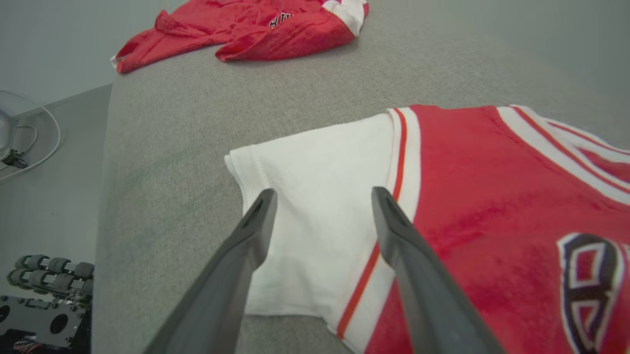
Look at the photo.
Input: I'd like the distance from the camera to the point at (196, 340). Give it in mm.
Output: The point at (196, 340) sits about 51 mm away.
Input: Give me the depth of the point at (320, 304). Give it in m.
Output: 0.118 m from the camera.
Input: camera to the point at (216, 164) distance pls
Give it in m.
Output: Roughly 0.187 m.
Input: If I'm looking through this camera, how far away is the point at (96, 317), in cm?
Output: Estimated at 13.9 cm.
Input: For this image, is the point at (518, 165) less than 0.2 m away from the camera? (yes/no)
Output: yes
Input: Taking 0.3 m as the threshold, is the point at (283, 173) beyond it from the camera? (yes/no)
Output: no
